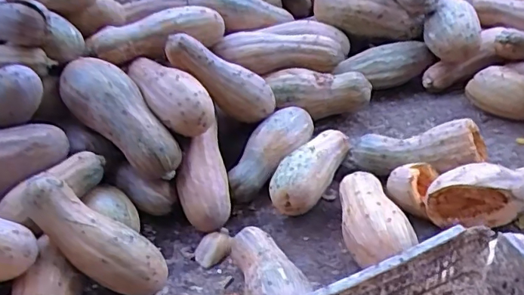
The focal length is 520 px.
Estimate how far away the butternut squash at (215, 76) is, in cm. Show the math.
Edges: (165, 47), (274, 110)
Actual span ≈ 31.9 cm
Span in the image = √((274 − 165)² + (110 − 47)²) = 126 px
Depth = focal length × actual span ÷ span in the image = 520 × 31.9 ÷ 126 = 131.7 cm
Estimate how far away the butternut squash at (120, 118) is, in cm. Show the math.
Edges: (66, 65), (179, 163)
Actual span ≈ 34.4 cm
Span in the image = √((179 − 66)² + (163 − 65)²) = 150 px
Depth = focal length × actual span ÷ span in the image = 520 × 34.4 ÷ 150 = 119.3 cm
